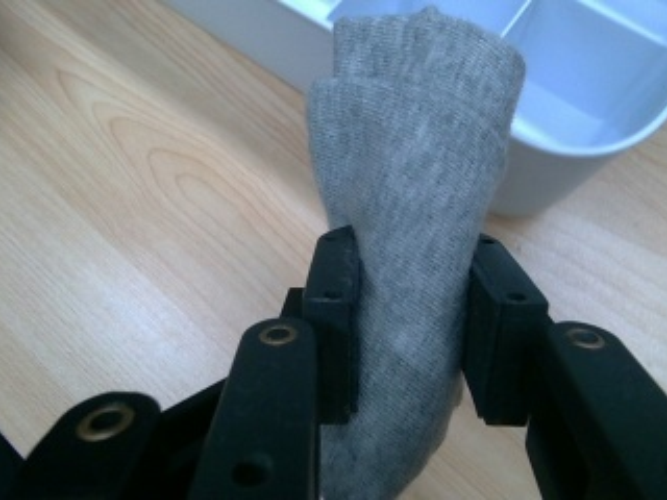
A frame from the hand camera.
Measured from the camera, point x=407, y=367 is 83 millimetres away.
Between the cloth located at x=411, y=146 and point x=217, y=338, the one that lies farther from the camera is point x=217, y=338.
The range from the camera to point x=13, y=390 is 219 millimetres.
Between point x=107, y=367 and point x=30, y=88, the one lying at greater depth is point x=30, y=88.
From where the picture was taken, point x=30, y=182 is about 244 millimetres away.
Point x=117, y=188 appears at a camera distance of 237 millimetres.
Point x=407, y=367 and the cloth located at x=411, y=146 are 41 millimetres apart.
